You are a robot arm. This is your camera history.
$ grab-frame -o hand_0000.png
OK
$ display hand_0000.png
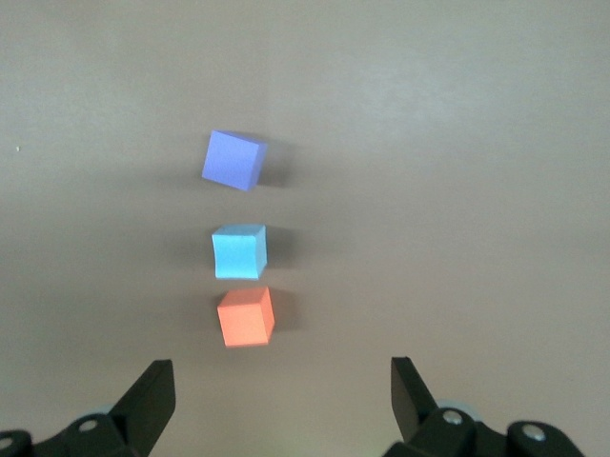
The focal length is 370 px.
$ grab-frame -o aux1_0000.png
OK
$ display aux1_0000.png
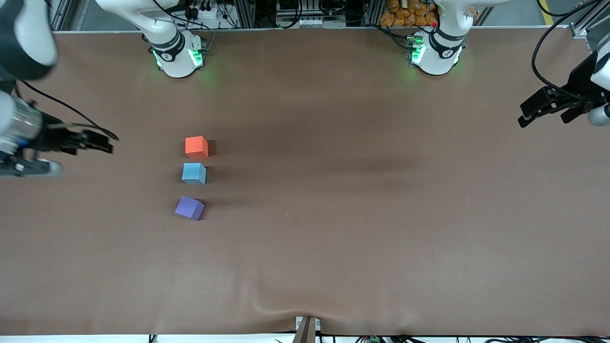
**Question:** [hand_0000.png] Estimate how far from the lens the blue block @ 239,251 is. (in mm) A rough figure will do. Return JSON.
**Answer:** {"estimate_mm": 497}

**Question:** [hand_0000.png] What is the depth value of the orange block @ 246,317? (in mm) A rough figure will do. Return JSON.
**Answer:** {"estimate_mm": 520}

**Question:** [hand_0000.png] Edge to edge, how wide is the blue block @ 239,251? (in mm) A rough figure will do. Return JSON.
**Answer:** {"estimate_mm": 76}

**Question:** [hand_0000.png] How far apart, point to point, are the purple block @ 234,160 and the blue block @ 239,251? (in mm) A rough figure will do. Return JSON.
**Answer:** {"estimate_mm": 121}

